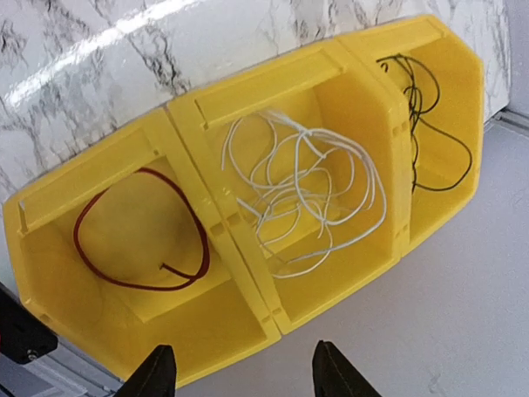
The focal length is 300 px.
Report fingertip-to-yellow bin near column 216, row 322 range. Measure in millimetres.
153
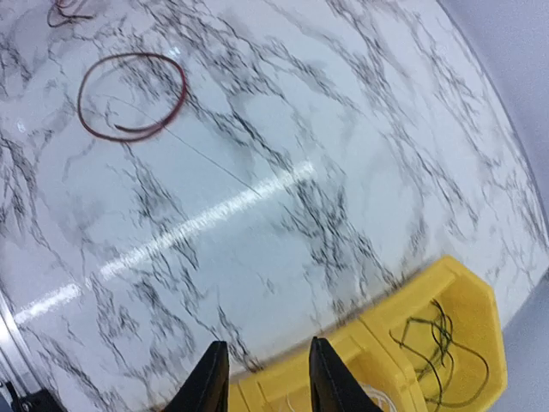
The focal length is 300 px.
Report fingertip-to-yellow bin near column 466, row 298 range. Measure in millimetres.
255
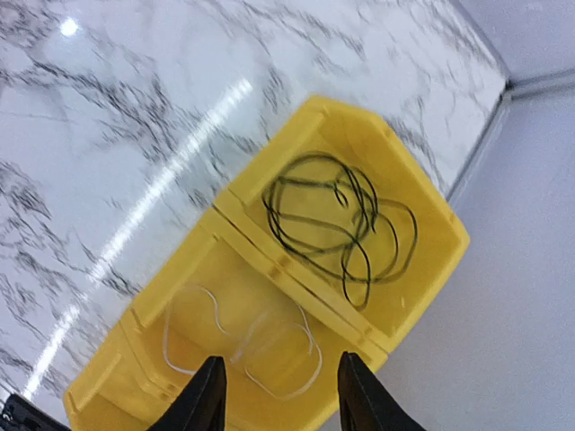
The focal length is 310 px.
Report fingertip-to-yellow bin near column 342, row 130 range. Measure in millimetres.
189
